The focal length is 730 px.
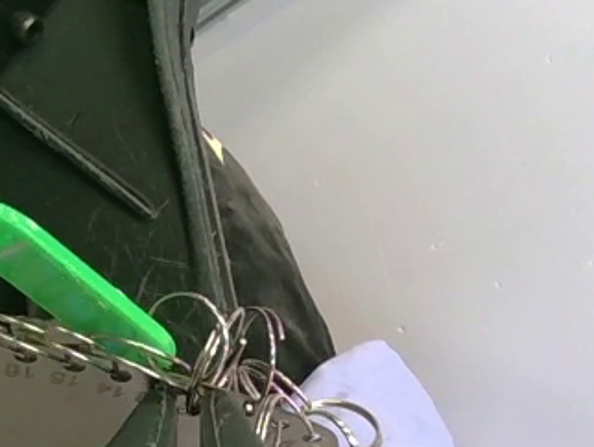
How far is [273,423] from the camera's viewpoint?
15.3 cm

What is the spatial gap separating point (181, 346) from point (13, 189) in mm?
48

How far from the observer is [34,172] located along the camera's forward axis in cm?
14.7

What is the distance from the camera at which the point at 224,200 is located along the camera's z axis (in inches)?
22.63

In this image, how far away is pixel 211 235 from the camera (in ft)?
0.49

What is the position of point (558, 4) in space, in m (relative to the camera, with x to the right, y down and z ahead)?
(0.249, -0.208, 0.770)

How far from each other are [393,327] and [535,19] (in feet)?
1.09

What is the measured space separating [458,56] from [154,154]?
0.70m

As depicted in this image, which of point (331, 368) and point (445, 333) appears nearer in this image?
point (331, 368)

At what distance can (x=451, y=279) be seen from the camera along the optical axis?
73.6 centimetres

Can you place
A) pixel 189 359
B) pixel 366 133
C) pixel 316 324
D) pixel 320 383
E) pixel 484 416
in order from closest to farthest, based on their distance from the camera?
1. pixel 189 359
2. pixel 320 383
3. pixel 316 324
4. pixel 484 416
5. pixel 366 133

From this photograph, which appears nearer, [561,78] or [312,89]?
[561,78]

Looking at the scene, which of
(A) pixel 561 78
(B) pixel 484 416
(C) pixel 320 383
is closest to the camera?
(C) pixel 320 383

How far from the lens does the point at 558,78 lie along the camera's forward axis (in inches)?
29.45

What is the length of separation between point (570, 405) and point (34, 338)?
60.3cm

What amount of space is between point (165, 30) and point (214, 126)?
0.80 meters

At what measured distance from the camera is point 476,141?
2.515ft

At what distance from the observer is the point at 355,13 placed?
0.88 meters

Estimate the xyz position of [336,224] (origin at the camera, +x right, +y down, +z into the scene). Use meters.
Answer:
(0.042, 0.002, 0.813)

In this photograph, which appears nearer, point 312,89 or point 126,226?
point 126,226

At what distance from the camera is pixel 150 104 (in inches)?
5.97

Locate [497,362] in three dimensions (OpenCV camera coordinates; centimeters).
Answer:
(18.5, 13.0, 69.1)

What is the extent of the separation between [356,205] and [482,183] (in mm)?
131
